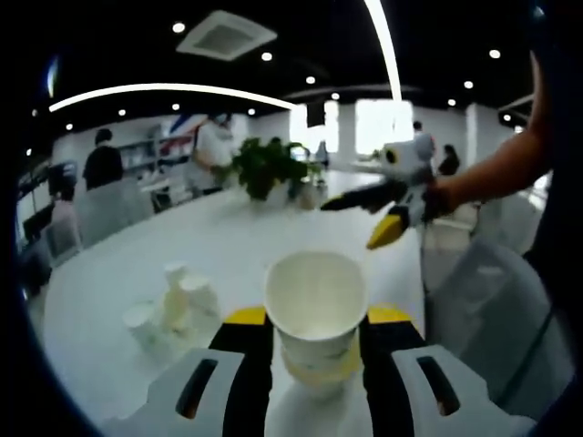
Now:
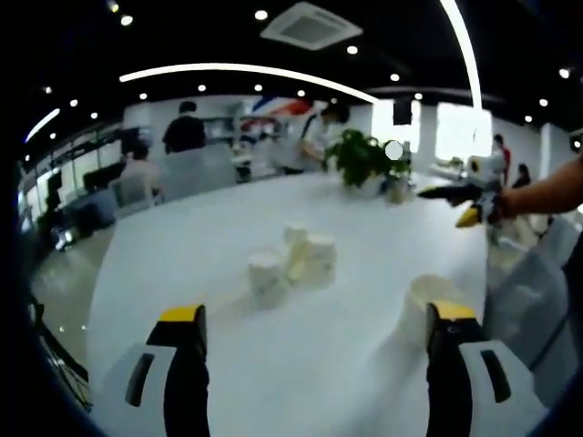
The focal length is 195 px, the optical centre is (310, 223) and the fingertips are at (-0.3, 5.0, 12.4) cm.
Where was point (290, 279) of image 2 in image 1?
[176, 330]
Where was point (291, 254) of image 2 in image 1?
[165, 304]
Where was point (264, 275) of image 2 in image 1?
[141, 333]
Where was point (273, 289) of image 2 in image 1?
[157, 345]
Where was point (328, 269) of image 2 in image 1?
[210, 314]
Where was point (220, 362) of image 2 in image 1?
out of view
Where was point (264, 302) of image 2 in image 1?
[158, 356]
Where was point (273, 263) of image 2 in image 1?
[145, 320]
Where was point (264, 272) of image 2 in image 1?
[139, 330]
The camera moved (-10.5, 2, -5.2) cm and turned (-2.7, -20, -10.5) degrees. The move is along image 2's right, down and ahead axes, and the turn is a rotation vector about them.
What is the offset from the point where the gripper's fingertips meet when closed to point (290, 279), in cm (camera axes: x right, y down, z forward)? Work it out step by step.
Same point in image 1: (176, 330)
Lens distortion: too large to triangulate
Depth by eye ≈ 34.4 cm
Right of the camera ≈ -3.8 cm
Down from the camera ≈ 10.3 cm
Offset = (right, down, depth) - fingertips = (-3.8, 10.3, 34.4) - (-0.3, 5.0, 12.4) = (-3.5, 5.3, 22.0) cm
If I closed now, would that point be between the fingertips? no
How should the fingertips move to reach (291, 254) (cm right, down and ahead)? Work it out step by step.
Same point in image 1: (165, 304)
Lens distortion: too large to triangulate
Depth by eye ≈ 33.1 cm
Right of the camera ≈ -3.4 cm
Down from the camera ≈ 5.3 cm
Offset = (right, down, depth) - fingertips = (-3.4, 5.3, 33.1) - (-0.3, 5.0, 12.4) = (-3.1, 0.3, 20.7) cm
If I closed now, would that point be between the fingertips? no
